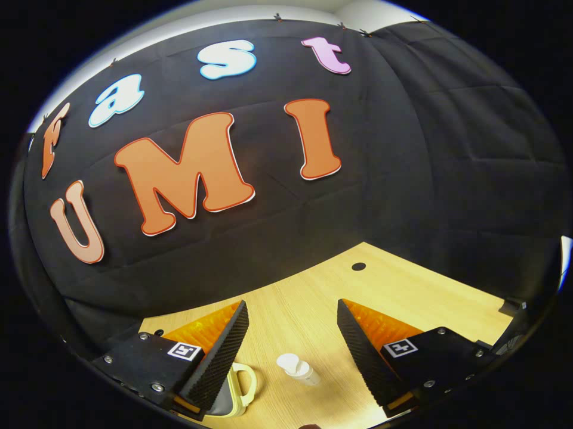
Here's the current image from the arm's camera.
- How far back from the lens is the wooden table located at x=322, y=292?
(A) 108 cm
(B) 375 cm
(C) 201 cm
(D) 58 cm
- (D) 58 cm
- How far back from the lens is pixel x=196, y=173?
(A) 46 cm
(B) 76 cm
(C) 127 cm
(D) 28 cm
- (A) 46 cm
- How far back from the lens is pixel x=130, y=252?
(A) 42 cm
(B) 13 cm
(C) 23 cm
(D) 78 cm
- (A) 42 cm
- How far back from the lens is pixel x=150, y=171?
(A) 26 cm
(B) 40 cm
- (B) 40 cm
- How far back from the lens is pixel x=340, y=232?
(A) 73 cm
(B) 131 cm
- (A) 73 cm
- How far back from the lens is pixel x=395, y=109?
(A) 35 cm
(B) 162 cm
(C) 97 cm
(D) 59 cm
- (D) 59 cm
